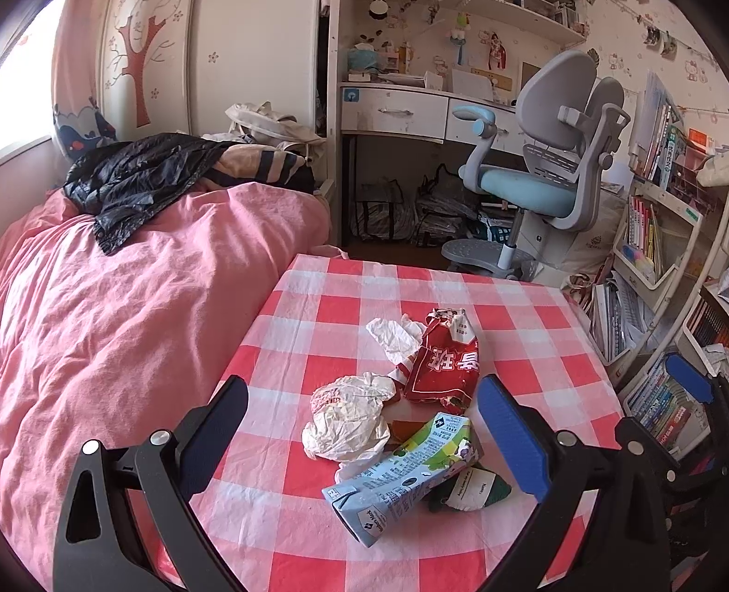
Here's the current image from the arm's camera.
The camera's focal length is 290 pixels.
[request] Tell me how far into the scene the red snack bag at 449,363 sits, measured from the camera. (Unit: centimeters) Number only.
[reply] 30.5
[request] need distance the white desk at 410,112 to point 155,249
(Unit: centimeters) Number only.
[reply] 97.7
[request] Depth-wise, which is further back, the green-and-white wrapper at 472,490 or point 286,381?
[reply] point 286,381
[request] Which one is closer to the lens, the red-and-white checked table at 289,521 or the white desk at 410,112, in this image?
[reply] red-and-white checked table
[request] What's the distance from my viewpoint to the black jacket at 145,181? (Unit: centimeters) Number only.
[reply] 51.0
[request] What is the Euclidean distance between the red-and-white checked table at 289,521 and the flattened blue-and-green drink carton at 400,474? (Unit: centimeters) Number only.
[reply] 10.0
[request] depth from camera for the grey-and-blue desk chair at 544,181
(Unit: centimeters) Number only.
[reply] 61.3
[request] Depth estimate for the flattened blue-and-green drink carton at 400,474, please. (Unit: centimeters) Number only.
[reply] 18.1
